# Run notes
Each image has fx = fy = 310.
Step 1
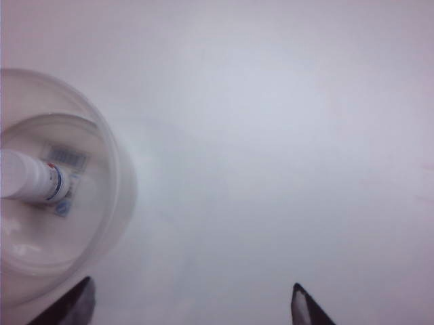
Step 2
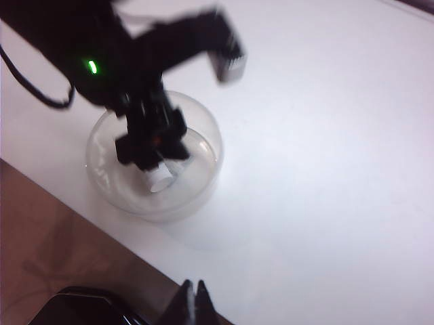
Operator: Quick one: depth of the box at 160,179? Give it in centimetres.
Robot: 40
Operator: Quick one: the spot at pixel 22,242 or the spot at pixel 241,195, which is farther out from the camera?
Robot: spot at pixel 22,242
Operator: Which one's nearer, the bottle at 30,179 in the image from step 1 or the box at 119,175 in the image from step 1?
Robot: bottle
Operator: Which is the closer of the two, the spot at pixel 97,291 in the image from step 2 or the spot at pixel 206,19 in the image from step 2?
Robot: spot at pixel 206,19 in the image from step 2
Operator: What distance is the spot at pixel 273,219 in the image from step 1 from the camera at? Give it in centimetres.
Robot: 27
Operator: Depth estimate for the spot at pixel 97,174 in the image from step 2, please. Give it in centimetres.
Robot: 42
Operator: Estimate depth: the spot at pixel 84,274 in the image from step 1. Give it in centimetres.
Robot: 26
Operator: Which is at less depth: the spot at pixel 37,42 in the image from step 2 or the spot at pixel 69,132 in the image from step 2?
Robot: spot at pixel 37,42 in the image from step 2
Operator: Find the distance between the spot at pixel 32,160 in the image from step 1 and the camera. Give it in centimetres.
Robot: 21
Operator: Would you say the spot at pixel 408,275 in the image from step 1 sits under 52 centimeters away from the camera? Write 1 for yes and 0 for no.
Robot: 1
